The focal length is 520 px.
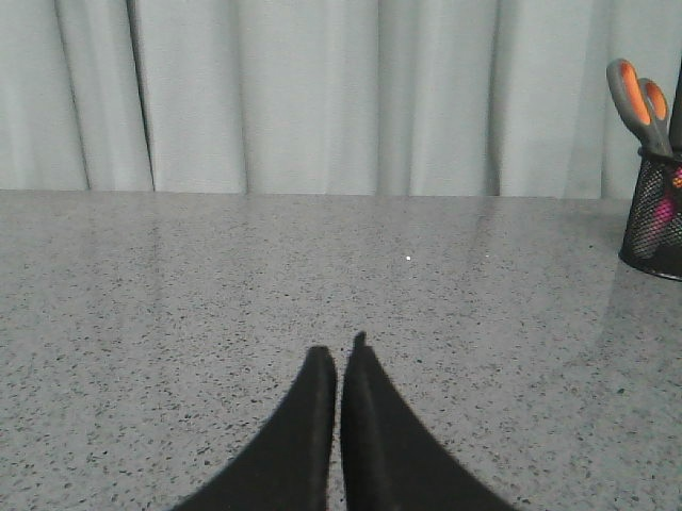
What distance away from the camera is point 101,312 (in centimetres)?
34.3

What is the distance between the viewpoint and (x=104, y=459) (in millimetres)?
226

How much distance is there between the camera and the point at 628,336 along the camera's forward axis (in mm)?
337

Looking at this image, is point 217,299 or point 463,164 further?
point 463,164

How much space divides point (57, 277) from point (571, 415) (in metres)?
0.353

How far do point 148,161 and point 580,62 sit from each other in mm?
497

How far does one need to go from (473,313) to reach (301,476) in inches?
12.15

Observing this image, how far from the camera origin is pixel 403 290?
390 millimetres

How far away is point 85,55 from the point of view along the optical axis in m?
0.559

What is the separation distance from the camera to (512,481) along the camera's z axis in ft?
0.727

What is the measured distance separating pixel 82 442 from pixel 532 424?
208 millimetres

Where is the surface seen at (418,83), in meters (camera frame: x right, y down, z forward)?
(0.088, -0.172, 0.602)

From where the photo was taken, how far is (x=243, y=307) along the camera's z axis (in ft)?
1.164

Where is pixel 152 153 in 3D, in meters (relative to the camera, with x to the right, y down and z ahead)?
(-0.213, -0.091, 0.596)

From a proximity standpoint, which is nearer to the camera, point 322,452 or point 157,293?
point 322,452

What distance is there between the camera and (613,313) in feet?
1.201

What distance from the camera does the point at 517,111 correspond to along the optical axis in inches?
24.64

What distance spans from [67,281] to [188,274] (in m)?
0.084

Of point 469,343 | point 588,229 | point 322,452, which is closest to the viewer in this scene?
point 322,452

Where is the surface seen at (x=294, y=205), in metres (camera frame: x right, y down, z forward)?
(-0.052, -0.031, 0.577)

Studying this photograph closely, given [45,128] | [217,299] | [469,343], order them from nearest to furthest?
[469,343] < [217,299] < [45,128]

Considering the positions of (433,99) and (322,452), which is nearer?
(322,452)

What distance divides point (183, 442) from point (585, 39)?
1.870ft
